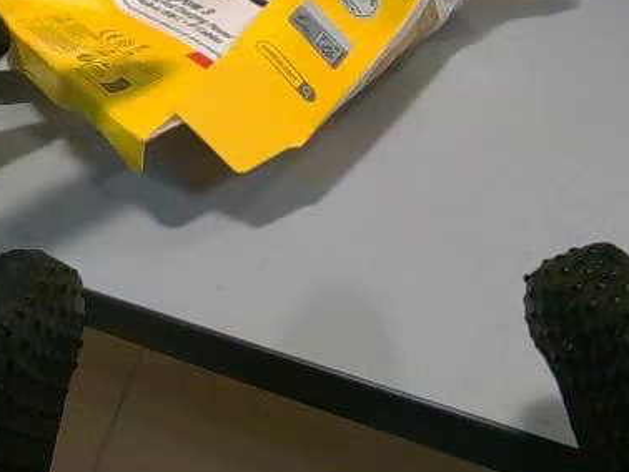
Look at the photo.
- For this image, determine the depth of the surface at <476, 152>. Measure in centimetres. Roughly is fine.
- 20 centimetres
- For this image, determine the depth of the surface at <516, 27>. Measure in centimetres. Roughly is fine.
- 26 centimetres
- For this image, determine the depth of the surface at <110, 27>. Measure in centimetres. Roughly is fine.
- 21 centimetres
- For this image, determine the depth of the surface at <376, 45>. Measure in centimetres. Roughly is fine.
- 20 centimetres
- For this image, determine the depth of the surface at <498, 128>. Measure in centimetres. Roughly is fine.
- 21 centimetres
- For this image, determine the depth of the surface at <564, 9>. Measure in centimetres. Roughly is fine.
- 27 centimetres
